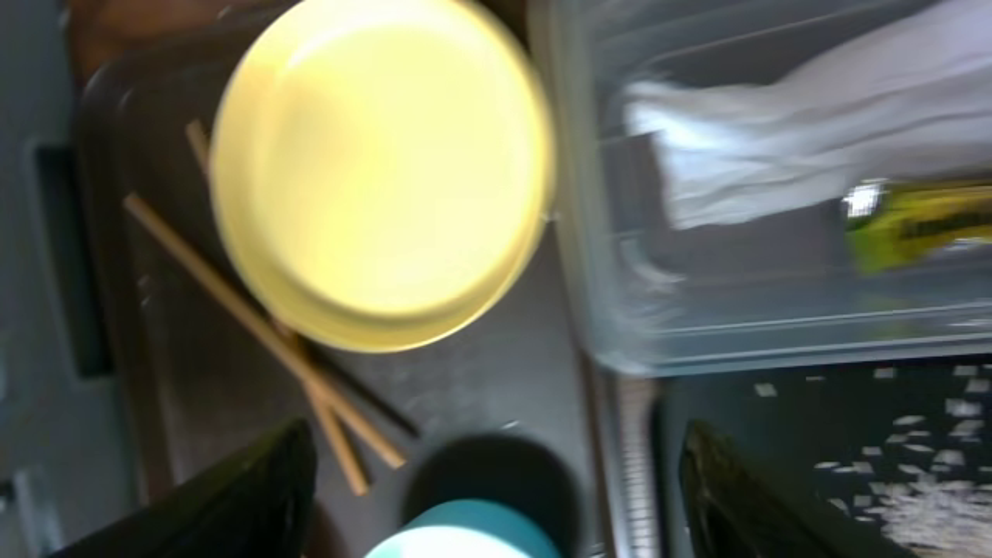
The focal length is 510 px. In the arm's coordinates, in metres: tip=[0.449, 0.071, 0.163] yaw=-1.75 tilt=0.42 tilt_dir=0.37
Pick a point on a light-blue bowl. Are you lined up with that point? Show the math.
Light-blue bowl: at (467, 527)
Spot straight below the gripper: (568, 322)
Offset right in the image ≈ -0.042 m
Offset up in the image ≈ -0.093 m
Image right, in the arm's axes = (cos(yaw), sin(yaw)) = (cos(-1.75), sin(-1.75)) = (-0.178, -0.984)
Image up, in the arm's axes = (-sin(yaw), cos(yaw)) = (0.984, -0.178)
Move = offset right · image right + offset up · image up = -0.042 · (-0.178, -0.984) + (-0.093) · (0.984, -0.178) = (-0.084, 0.058) m
Target = tip + move = (0.449, 0.071) + (-0.084, 0.058) = (0.365, 0.129) m
Distance to move = √((-0.084)² + 0.058²) = 0.102 m
Lined up (within 0.02 m)? 0.102 ≥ 0.02, so no
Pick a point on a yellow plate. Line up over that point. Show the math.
Yellow plate: at (380, 157)
Spot straight below the gripper: (568, 322)
Offset right in the image ≈ -0.102 m
Offset up in the image ≈ 0.085 m
Image right, in the arm's axes = (cos(yaw), sin(yaw)) = (cos(-1.75), sin(-1.75)) = (-0.178, -0.984)
Image up, in the arm's axes = (-sin(yaw), cos(yaw)) = (0.984, -0.178)
Move = offset right · image right + offset up · image up = -0.102 · (-0.178, -0.984) + 0.085 · (0.984, -0.178) = (0.102, 0.085) m
Target = tip + move = (0.449, 0.071) + (0.102, 0.085) = (0.551, 0.156) m
Distance to move = √(0.102² + 0.085²) = 0.133 m
Lined up to begin with (within 0.02 m)? 0.133 ≥ 0.02, so no
